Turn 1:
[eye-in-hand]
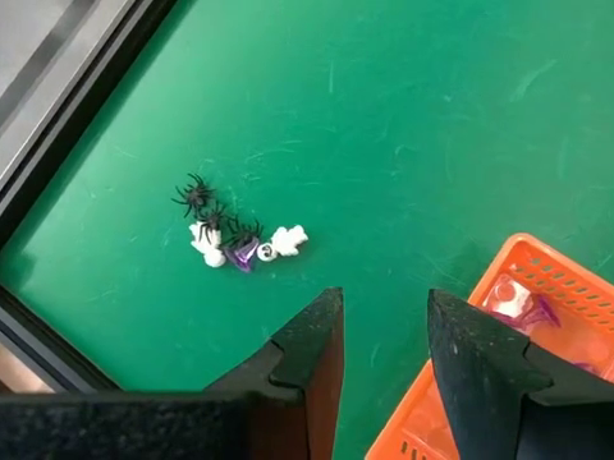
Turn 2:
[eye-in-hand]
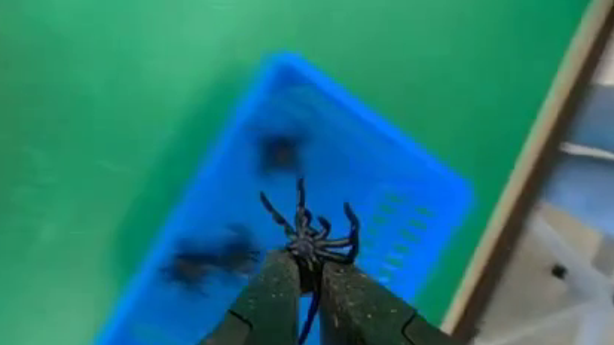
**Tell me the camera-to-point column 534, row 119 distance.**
The depth is 30.1 centimetres.

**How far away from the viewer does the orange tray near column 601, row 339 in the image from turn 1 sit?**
It's about 23.4 centimetres away.

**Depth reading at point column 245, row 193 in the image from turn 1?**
It's about 30.9 centimetres away.

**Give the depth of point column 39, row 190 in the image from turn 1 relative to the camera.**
I'd say 35.0 centimetres.

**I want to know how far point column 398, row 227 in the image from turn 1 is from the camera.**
About 27.9 centimetres from the camera.

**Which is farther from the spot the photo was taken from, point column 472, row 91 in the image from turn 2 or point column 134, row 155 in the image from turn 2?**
Point column 472, row 91 in the image from turn 2 is more distant.

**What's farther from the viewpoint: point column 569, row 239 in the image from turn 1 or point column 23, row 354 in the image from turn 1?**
I'd go with point column 23, row 354 in the image from turn 1.

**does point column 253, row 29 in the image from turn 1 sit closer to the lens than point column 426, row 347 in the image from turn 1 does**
no

